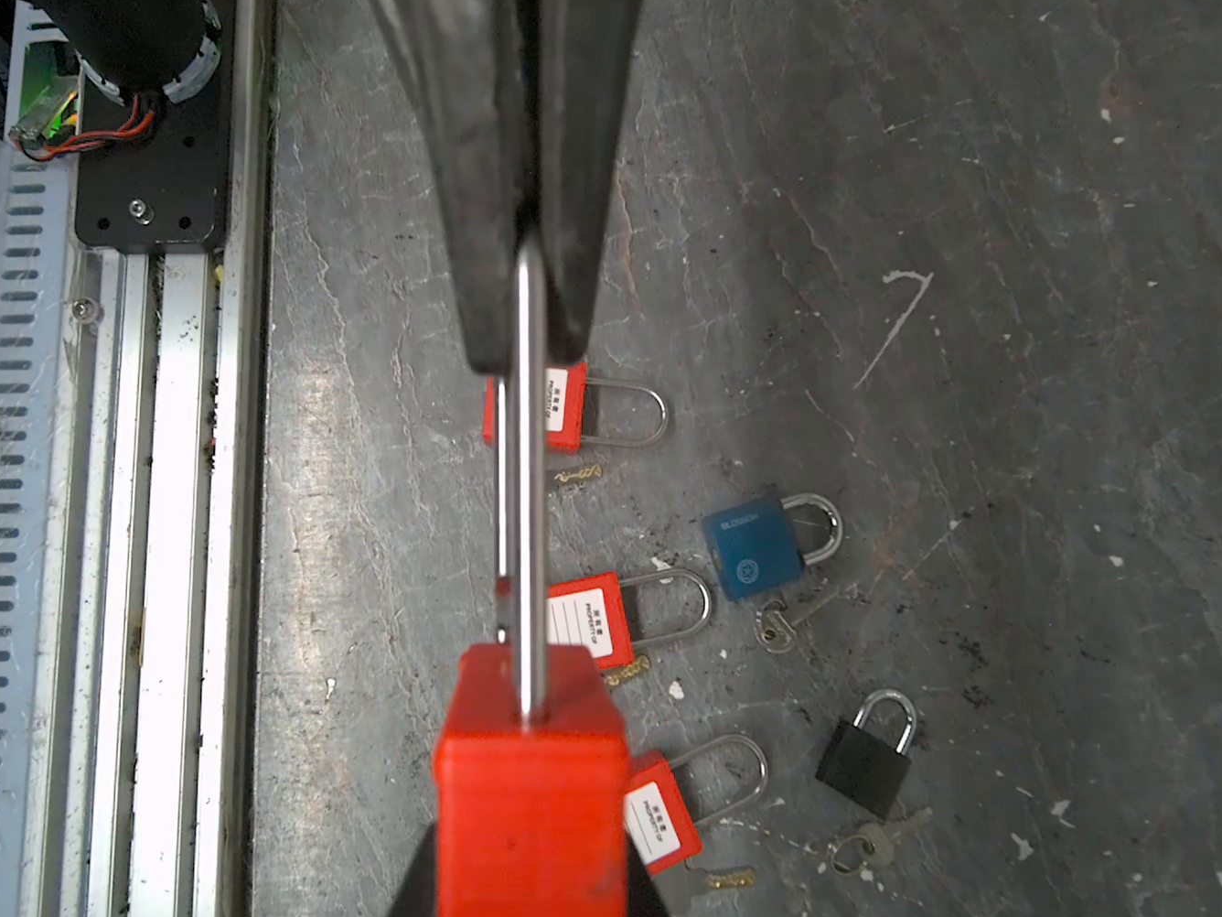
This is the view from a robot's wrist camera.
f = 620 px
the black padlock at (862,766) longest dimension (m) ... 0.051
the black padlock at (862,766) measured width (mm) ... 35
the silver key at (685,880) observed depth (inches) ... 10.9
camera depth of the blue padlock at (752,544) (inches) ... 11.1
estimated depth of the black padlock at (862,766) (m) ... 0.274
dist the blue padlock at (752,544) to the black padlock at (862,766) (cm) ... 10.3
